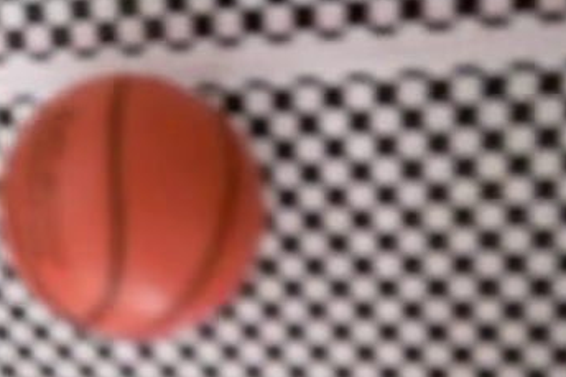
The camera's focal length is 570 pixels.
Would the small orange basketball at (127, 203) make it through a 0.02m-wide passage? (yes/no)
No.
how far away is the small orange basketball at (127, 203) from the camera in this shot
About 4.2in.
